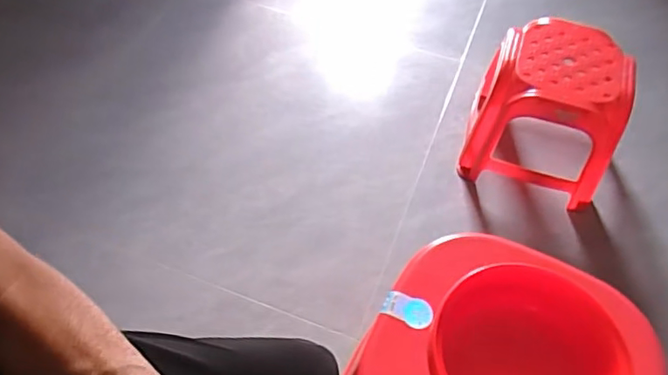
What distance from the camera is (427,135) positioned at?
4.370ft

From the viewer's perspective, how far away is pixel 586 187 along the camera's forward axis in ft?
3.861

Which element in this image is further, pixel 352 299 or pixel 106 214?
pixel 106 214

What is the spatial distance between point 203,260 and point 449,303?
2.290 ft

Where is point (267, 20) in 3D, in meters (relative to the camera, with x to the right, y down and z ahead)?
(-0.180, -0.452, 1.556)

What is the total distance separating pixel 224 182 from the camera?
1252 mm

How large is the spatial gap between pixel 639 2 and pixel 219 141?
1266 mm

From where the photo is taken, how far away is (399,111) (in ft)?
4.530

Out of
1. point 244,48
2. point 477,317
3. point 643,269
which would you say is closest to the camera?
point 477,317

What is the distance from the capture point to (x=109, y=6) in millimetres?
1778

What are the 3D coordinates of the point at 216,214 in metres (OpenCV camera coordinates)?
(-0.246, 0.057, 1.206)

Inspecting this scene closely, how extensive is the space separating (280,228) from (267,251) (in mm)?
59

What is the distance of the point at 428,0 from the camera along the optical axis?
1676 millimetres

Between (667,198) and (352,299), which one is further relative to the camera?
(667,198)

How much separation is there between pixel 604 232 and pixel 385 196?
18.33 inches

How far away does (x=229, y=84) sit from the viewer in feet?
4.731

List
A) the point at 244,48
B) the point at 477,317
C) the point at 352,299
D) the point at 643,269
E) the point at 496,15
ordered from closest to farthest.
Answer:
the point at 477,317, the point at 352,299, the point at 643,269, the point at 244,48, the point at 496,15

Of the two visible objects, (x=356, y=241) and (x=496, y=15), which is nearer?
(x=356, y=241)

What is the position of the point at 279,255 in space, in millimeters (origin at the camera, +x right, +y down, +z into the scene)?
(-107, 135, 1140)

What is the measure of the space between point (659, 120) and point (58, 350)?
145.8 centimetres

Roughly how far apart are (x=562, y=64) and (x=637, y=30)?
0.637 m

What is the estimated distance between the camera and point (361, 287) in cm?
110.6

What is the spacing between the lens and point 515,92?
111.4cm
